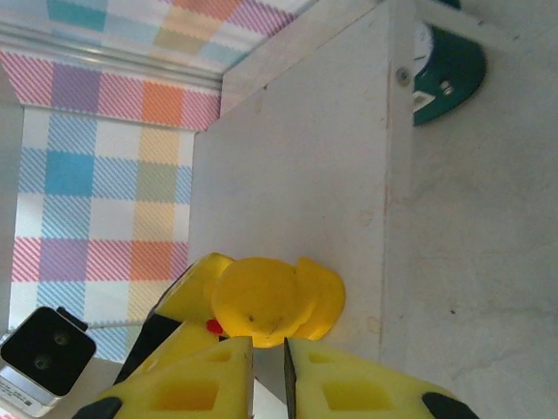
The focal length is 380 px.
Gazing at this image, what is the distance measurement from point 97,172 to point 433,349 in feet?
2.32

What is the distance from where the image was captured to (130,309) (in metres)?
0.81

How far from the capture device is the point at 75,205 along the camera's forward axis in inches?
29.62

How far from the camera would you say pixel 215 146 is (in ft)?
1.13

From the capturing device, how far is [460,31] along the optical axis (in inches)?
7.17

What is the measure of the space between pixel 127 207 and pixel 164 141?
16.6 cm

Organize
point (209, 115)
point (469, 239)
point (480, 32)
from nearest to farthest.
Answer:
point (480, 32), point (469, 239), point (209, 115)

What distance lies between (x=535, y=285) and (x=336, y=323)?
0.16m

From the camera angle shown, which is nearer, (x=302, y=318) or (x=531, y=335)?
(x=302, y=318)

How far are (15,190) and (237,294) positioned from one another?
27.1 cm

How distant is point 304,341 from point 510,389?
254mm

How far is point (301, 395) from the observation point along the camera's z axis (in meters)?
0.06

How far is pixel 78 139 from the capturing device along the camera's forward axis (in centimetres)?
75.2

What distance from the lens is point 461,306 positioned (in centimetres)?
30.0

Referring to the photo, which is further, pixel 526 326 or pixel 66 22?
pixel 66 22

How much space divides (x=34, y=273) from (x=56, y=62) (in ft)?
1.38

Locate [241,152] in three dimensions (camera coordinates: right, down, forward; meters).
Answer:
(-0.029, -0.044, 0.289)

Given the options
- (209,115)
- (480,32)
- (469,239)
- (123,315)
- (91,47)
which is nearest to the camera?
(480,32)

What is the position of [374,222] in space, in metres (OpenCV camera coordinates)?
(0.039, 0.005, 0.159)

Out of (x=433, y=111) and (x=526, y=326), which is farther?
(x=433, y=111)

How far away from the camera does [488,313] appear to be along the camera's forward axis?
282 millimetres

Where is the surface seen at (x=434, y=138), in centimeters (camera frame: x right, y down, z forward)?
(13.4, -6.1, 33.3)

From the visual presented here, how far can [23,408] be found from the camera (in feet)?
0.61
